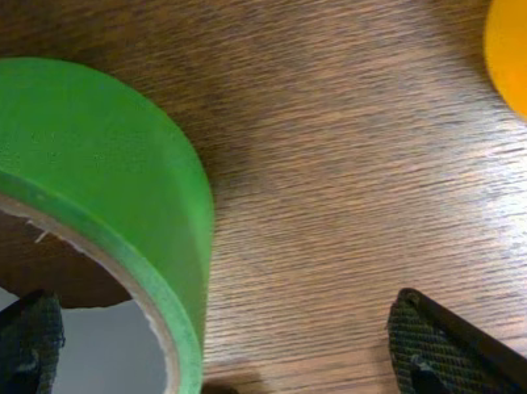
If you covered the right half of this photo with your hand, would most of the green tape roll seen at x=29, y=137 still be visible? yes
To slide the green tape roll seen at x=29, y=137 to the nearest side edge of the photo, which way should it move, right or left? left
